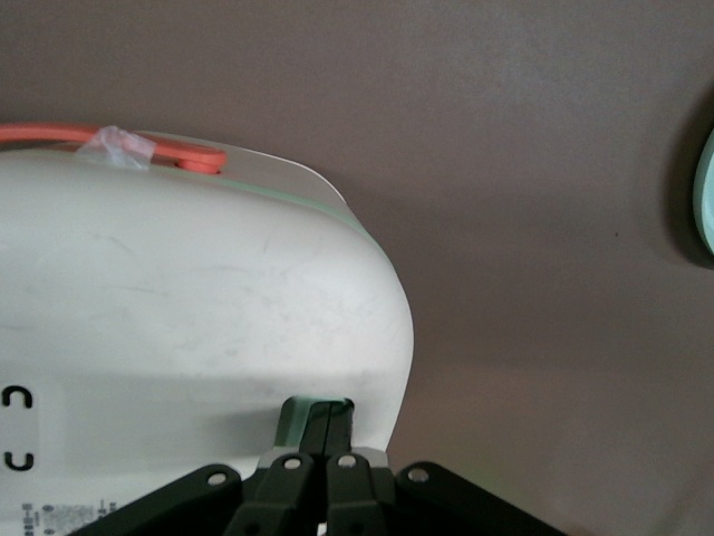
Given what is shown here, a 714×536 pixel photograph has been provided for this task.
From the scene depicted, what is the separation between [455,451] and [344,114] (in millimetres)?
335

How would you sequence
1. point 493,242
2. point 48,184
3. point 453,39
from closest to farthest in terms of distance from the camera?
point 48,184 < point 453,39 < point 493,242

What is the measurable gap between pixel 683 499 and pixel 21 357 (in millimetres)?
685

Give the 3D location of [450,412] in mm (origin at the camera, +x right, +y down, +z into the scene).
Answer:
(84, 136, 407)

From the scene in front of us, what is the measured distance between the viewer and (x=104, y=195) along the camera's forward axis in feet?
0.41

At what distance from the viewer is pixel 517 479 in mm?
458

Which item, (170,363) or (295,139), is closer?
(170,363)

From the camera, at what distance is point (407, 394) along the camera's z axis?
1.280 ft

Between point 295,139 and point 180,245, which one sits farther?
point 295,139

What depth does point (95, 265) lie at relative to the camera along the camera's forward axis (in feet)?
0.40

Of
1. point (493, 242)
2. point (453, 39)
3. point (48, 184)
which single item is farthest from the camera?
point (493, 242)

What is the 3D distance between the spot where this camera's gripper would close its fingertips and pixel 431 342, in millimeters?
229

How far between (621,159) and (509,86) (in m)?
0.12

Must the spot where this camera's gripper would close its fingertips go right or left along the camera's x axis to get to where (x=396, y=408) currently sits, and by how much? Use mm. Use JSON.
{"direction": "right", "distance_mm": 23}

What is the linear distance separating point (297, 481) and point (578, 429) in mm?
436

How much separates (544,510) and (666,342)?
0.23 metres

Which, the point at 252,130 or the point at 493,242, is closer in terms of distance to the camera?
the point at 252,130

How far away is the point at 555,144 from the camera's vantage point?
1.061 feet

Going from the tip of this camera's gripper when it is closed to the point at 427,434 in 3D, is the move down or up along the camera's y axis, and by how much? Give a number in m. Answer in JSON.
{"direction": "down", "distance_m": 0.107}

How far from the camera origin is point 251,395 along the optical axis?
0.14 meters

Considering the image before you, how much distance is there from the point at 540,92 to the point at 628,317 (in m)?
0.23

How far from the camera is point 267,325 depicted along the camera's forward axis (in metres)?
0.14

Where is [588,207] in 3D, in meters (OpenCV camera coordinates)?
(0.184, -0.050, 0.348)

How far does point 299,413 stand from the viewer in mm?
149

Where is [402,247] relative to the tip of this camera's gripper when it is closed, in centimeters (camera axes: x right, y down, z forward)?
(4.1, -7.0, 17.9)

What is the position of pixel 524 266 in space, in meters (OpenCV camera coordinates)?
(0.137, -0.002, 0.360)

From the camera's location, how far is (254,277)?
0.439 ft
